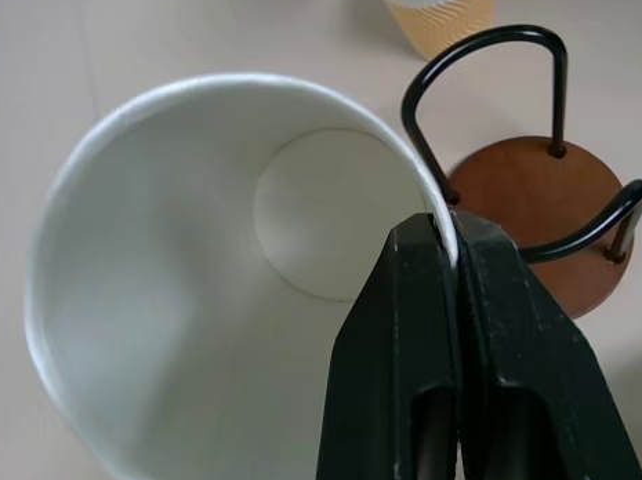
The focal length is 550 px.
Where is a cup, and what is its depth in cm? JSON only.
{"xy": [218, 220], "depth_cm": 13.3}
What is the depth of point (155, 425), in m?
0.089
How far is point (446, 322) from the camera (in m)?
0.065
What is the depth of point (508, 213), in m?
0.295
